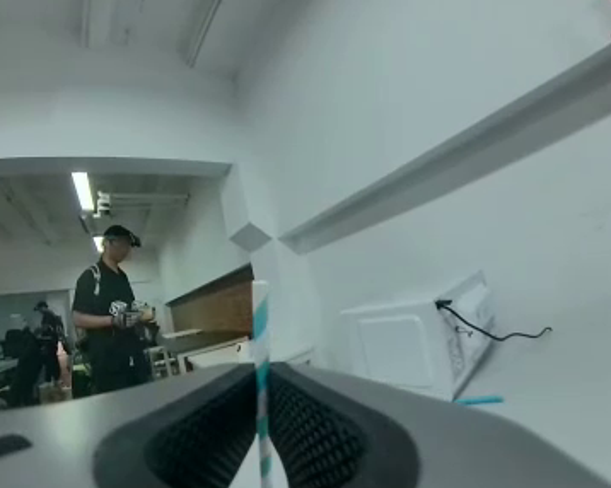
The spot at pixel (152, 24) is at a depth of 148 cm.
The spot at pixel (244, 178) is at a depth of 181 cm.
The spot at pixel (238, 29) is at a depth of 165 cm.
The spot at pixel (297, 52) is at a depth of 145 cm.
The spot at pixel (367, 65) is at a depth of 110 cm.
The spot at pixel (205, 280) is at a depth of 327 cm.
